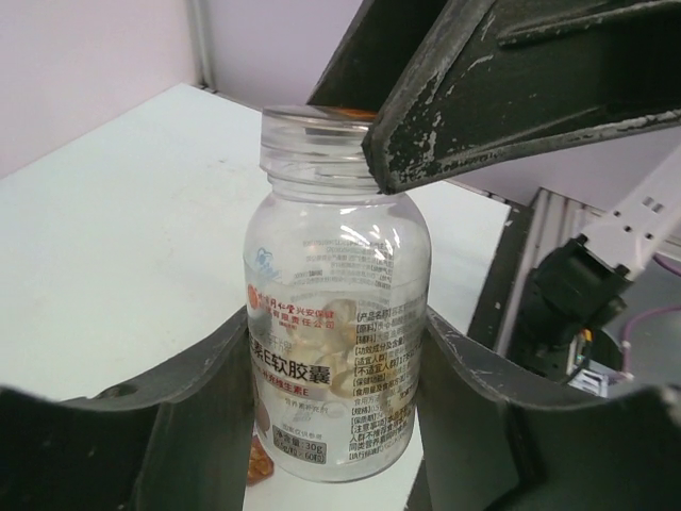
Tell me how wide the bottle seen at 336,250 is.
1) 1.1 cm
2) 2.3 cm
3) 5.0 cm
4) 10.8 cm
3
